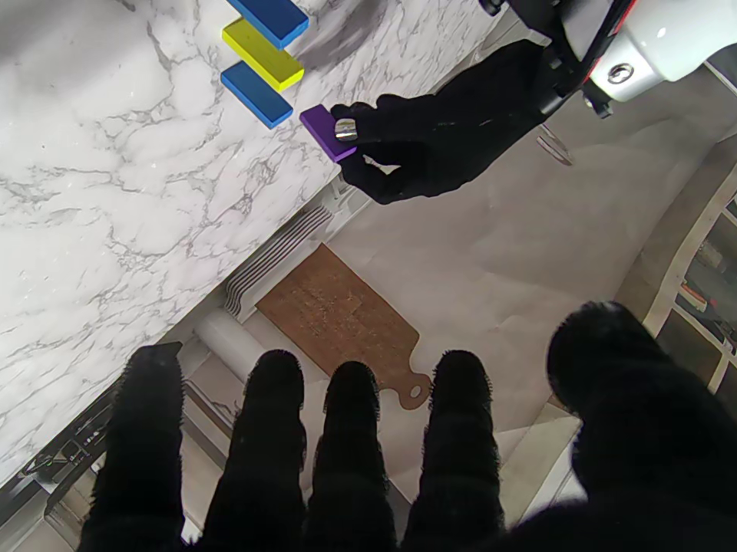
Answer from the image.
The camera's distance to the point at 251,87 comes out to 24.9 centimetres.
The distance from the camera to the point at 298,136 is 42.9 centimetres.
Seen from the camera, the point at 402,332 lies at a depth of 74.2 centimetres.
